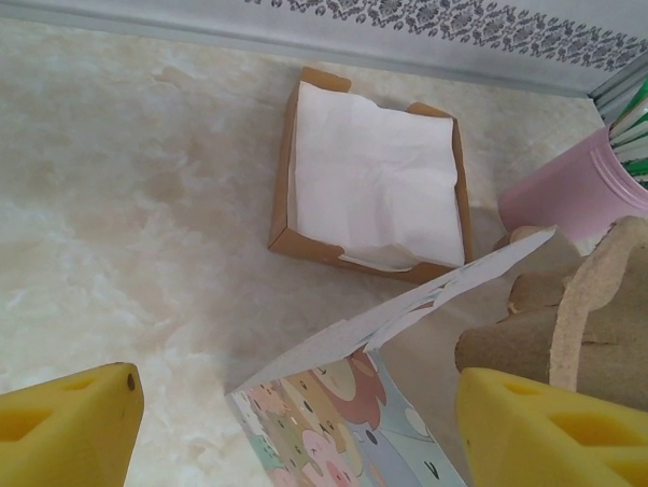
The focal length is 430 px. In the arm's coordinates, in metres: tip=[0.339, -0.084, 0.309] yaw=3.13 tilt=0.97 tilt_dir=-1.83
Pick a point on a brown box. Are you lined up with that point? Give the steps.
Brown box: at (285, 241)
Spot straight below the gripper: (172, 429)
Gap right in the image ≈ 0.079 m
Gap up in the image ≈ 0.165 m
Image right, in the arm's axes = (cos(yaw), sin(yaw)) = (cos(3.13), sin(3.13)) = (-1.000, 0.012)
Image up, in the arm's axes = (-sin(yaw), cos(yaw)) = (-0.012, -1.000)
Move = gap right × image right + gap up × image up = 0.079 × (-1.000, 0.012) + 0.165 × (-0.012, -1.000) = (-0.081, -0.164) m
Goal = tip + move = (0.339, -0.084) + (-0.081, -0.164) = (0.258, -0.248) m
Distance to move = √((-0.081)² + (-0.164)²) = 0.183 m
Lined up (within 0.02 m)? 0.183 ≥ 0.02, so no
